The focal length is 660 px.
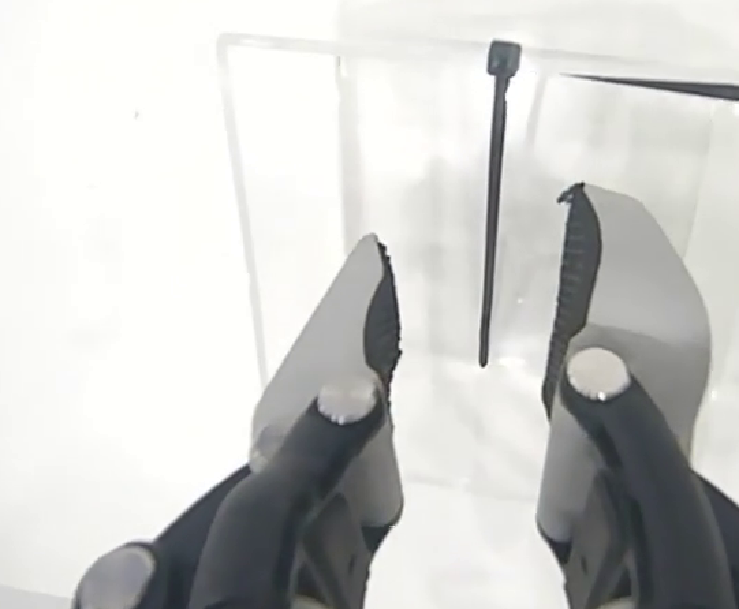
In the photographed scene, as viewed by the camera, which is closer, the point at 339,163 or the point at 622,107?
the point at 622,107

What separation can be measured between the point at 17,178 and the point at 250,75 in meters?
0.08

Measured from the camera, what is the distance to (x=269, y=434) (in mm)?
84

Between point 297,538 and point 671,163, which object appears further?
point 671,163

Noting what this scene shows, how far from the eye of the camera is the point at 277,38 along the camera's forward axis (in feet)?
0.47

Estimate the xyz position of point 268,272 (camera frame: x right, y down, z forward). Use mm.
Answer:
(-24, -10, 177)

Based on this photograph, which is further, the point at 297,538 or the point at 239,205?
the point at 239,205

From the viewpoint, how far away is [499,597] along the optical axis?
0.21 metres

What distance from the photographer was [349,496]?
0.08 m

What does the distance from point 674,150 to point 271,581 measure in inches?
4.40

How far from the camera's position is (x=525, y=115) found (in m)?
0.13

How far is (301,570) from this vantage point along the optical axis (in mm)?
71

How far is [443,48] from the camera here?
0.13 meters

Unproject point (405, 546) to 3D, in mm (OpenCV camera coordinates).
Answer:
(15, 80, 216)

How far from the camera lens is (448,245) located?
0.15 meters

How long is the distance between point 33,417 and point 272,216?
13.5cm

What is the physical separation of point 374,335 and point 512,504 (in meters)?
0.12

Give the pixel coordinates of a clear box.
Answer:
(250, 223)
